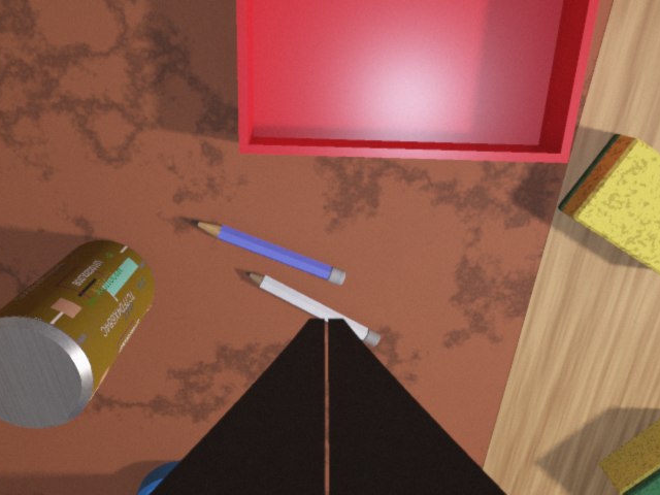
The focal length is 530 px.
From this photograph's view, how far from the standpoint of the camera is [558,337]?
401 millimetres

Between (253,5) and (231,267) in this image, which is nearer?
(253,5)

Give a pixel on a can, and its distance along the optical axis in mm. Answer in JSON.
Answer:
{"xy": [59, 336], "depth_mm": 254}

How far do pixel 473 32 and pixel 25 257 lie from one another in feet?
1.097

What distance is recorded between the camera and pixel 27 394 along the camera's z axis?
26.2 cm

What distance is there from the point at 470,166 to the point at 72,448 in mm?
378

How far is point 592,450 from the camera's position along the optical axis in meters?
0.438

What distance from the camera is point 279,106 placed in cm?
33.4

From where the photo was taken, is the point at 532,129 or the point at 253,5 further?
the point at 532,129

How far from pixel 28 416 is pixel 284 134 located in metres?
0.216

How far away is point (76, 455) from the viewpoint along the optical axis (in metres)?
0.425

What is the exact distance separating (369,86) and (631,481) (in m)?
0.355

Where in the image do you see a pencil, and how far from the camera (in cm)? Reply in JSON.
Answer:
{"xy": [273, 252], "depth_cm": 36.0}

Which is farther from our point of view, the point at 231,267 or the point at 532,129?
the point at 231,267

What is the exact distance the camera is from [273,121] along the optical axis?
0.337 meters

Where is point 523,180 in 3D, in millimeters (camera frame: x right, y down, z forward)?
(130, -45, 359)

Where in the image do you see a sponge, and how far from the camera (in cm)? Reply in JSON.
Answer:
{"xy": [649, 207], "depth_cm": 34.1}

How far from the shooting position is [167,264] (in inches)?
14.60

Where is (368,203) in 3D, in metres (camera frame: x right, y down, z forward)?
(0.026, -0.030, 0.361)

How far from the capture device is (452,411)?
1.382 feet
